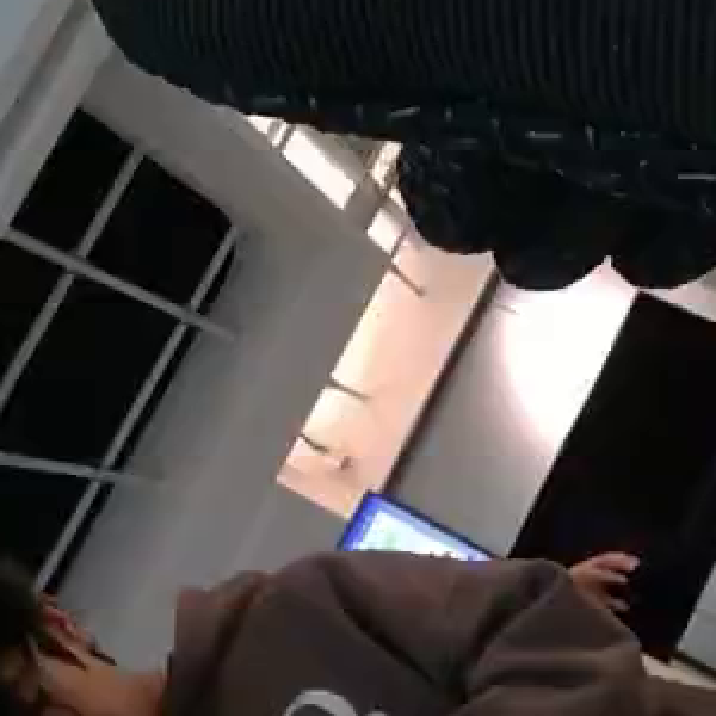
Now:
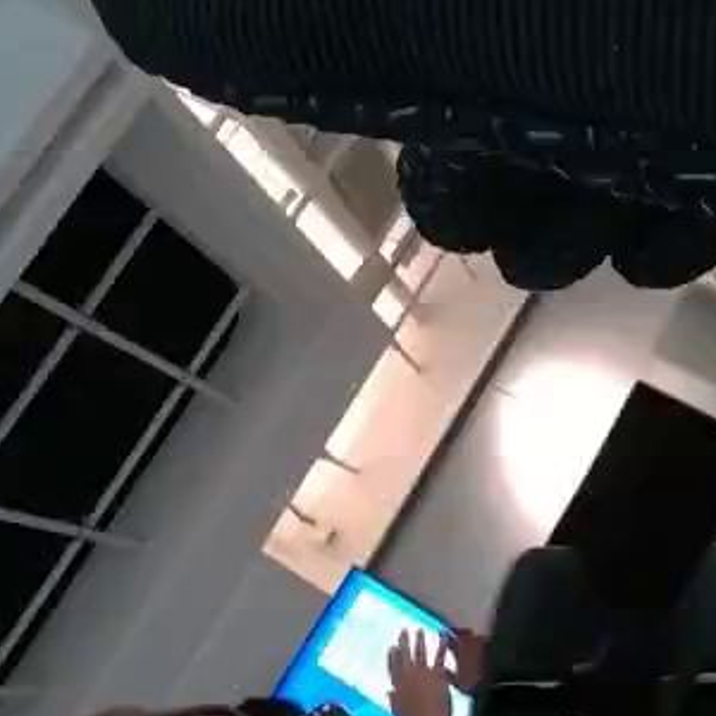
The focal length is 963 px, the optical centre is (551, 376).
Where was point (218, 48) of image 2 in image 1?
on the gripper
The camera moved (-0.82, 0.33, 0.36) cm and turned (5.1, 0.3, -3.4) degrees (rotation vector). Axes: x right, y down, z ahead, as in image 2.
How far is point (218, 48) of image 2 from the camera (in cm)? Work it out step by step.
Same point in image 1: it moves with the camera, so can't triangulate
Depth ≈ 8.6 cm
